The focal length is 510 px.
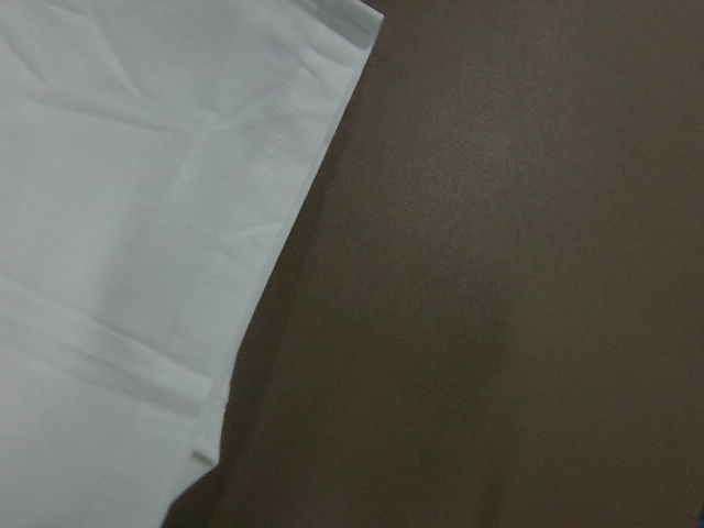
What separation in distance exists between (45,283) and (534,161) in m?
0.204

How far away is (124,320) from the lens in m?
0.185

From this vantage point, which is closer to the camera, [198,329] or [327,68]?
[198,329]

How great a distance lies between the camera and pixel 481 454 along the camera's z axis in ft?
0.674

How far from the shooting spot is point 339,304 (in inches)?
8.03

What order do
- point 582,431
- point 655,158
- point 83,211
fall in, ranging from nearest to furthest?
point 83,211 → point 582,431 → point 655,158

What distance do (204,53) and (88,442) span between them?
0.155m

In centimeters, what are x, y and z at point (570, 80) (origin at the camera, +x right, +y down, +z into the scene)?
(10.2, -8.5, 23.8)

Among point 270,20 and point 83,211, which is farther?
point 270,20

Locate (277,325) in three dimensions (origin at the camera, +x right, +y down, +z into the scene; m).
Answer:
(-0.029, 0.024, 0.198)

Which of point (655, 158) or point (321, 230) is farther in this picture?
point (655, 158)

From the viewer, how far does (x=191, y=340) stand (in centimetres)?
18.9

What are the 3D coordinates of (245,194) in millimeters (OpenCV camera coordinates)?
(-43, -27, 203)

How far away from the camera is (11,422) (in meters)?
0.172

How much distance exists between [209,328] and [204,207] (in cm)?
4.7

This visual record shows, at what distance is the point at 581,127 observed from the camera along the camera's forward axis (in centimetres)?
23.6

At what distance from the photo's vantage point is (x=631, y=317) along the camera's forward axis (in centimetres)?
22.7

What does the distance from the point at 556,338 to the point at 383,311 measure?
77mm

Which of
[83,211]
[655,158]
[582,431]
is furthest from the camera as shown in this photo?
[655,158]

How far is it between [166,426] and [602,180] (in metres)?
0.212

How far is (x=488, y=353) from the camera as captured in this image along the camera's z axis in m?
0.212

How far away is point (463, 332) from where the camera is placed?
8.33 inches

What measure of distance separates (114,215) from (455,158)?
0.461 ft
